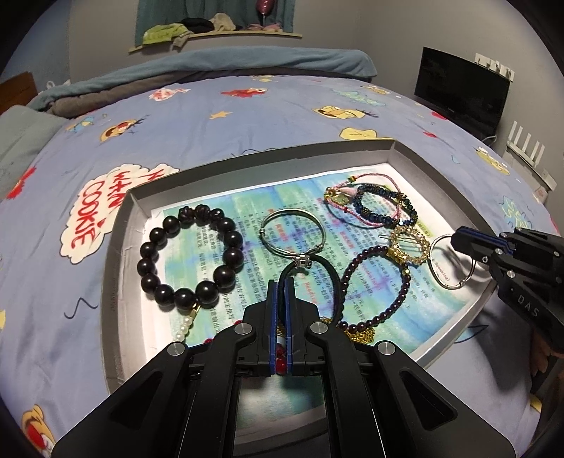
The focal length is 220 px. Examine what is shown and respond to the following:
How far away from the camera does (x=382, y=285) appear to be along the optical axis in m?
0.137

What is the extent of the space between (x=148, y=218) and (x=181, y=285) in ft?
0.259

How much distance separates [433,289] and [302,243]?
4.30 inches

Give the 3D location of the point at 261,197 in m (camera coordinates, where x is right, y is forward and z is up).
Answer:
(-0.019, 0.191, 0.031)

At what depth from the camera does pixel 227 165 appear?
17.7 centimetres

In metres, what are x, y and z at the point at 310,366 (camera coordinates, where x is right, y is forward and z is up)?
(0.010, 0.065, -0.047)

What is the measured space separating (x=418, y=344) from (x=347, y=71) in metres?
1.181

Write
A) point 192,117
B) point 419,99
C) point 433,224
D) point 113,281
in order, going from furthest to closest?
point 419,99
point 192,117
point 433,224
point 113,281

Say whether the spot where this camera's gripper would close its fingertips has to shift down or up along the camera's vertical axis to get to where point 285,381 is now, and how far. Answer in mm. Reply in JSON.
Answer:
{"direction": "down", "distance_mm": 44}

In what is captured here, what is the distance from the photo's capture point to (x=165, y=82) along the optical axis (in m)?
0.646

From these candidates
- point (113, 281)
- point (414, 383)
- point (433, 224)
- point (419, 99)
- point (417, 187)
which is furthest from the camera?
point (419, 99)

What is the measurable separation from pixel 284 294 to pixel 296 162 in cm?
13.5

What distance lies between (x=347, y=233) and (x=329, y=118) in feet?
0.949

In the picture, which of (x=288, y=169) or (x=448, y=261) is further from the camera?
(x=288, y=169)

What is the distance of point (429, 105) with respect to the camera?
111.5 cm

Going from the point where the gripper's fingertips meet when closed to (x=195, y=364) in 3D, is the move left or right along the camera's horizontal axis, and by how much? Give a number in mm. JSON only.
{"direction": "left", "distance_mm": 31}

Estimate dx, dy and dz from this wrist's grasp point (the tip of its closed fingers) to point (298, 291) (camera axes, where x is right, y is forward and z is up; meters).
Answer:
(0.011, 0.004, -0.003)

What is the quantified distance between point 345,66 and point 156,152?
104.8 centimetres

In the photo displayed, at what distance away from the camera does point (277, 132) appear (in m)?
0.299

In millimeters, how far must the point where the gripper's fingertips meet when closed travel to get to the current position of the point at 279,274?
14

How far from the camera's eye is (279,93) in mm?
500

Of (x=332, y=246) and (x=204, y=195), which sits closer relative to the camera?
(x=332, y=246)

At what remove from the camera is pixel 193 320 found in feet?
0.383

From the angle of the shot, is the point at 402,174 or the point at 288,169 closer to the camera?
the point at 288,169

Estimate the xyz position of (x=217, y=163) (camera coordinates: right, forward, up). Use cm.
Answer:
(-5.5, 17.3, 5.9)

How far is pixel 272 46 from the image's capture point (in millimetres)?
761

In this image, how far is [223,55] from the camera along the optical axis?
0.689 m
